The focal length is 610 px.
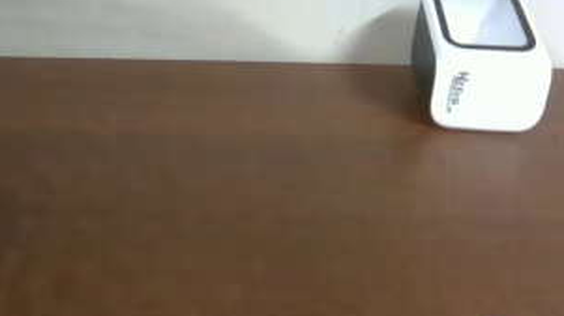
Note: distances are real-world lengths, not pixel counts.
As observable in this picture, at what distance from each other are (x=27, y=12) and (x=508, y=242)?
0.475 m

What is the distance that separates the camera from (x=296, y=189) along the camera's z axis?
1.443 feet

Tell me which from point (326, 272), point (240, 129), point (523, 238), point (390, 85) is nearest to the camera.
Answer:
point (326, 272)

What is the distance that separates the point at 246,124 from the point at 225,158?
0.184 ft

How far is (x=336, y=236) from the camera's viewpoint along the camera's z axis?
401mm

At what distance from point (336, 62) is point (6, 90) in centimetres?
33.1

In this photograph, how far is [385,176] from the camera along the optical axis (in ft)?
1.528

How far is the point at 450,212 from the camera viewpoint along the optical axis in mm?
437

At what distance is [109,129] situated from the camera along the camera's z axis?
48.7cm

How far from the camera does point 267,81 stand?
59.0 cm

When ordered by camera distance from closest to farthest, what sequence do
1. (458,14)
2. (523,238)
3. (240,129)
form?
1. (523,238)
2. (240,129)
3. (458,14)

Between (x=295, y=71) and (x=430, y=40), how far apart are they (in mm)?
135

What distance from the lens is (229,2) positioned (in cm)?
60.1

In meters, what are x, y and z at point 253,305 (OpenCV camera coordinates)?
(-0.017, 0.082, 0.340)

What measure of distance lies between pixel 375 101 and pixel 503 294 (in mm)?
242

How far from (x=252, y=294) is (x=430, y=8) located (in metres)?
0.329

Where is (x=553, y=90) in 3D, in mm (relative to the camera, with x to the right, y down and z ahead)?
(252, -64, 622)

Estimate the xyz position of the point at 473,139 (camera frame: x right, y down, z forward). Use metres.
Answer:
(0.153, -0.016, 0.529)

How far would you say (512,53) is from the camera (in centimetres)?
52.0

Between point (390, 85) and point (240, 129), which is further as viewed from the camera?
point (390, 85)

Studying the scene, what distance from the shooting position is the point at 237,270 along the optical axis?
0.362 meters

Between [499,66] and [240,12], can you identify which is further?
[240,12]

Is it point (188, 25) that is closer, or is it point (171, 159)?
point (171, 159)
